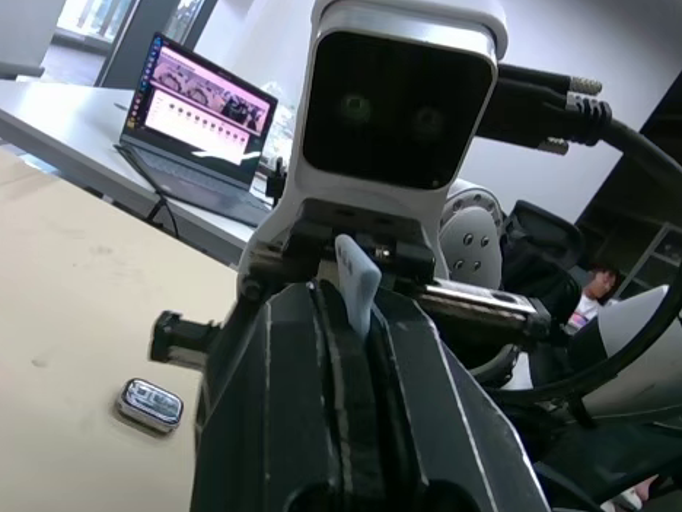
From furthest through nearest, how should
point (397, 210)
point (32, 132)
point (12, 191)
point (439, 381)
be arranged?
1. point (32, 132)
2. point (12, 191)
3. point (397, 210)
4. point (439, 381)

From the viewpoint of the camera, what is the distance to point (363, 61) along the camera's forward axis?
13.1 centimetres

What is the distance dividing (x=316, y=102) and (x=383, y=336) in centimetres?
8.2

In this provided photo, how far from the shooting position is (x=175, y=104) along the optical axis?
3.672ft

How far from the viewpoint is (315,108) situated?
140 mm

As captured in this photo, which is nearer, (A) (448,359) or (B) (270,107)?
(A) (448,359)

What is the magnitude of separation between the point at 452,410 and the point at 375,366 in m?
0.011

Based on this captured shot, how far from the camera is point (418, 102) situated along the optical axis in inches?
5.36

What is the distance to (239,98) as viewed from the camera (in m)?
1.203

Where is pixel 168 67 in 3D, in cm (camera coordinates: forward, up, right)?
(109.7, 36.6, -33.6)

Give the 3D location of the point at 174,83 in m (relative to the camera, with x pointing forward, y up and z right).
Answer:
(1.109, 0.338, -0.328)

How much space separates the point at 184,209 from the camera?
3.065 ft

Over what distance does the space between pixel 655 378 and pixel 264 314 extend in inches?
11.43

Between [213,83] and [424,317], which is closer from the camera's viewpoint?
[424,317]

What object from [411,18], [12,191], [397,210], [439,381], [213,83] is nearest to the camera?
[439,381]

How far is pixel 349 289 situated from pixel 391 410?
2.0 cm

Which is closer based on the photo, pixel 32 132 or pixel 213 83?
pixel 32 132

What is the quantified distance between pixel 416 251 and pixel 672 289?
91mm

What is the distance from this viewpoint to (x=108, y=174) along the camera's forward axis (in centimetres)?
91.7

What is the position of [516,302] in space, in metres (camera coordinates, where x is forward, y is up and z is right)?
(0.166, -0.013, 0.049)

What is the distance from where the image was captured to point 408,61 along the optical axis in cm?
12.9

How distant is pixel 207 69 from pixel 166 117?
0.131 meters

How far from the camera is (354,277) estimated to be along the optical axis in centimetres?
7.7
